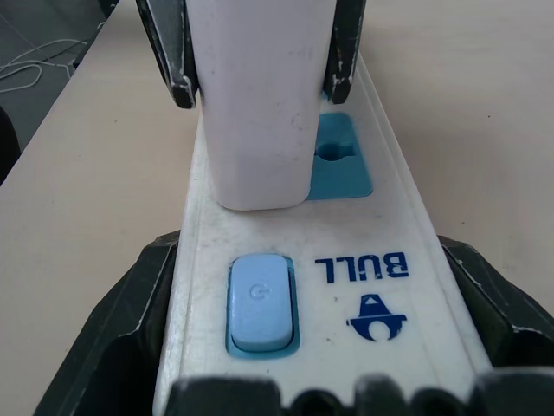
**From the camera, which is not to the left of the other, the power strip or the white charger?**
The power strip.

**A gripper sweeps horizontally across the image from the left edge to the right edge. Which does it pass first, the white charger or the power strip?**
The white charger.

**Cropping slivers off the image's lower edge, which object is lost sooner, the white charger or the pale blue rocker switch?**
The pale blue rocker switch.

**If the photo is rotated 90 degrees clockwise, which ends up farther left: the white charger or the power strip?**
The power strip.

